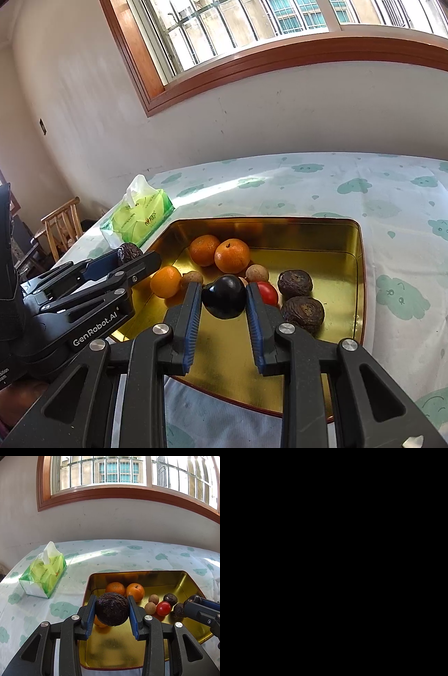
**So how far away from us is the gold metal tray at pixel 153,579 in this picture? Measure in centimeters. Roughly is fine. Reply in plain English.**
I'd say 23 centimetres.

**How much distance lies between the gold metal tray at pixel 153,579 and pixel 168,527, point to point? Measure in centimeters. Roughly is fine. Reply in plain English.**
About 49 centimetres.

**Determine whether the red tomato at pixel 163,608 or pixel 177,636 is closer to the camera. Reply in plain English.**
It's pixel 177,636.

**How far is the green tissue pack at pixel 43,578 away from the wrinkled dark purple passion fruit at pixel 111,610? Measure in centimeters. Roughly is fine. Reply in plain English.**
Straight line: 19 centimetres.

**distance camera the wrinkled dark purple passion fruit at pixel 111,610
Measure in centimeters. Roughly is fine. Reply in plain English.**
It's 9 centimetres away.

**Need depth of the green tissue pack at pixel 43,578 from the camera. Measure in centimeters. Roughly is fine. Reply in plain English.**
Somewhere near 21 centimetres.

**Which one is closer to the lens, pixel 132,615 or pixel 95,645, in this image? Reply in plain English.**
Pixel 132,615 is in front.

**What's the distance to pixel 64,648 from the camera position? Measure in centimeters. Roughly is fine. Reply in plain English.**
The depth is 4 centimetres.

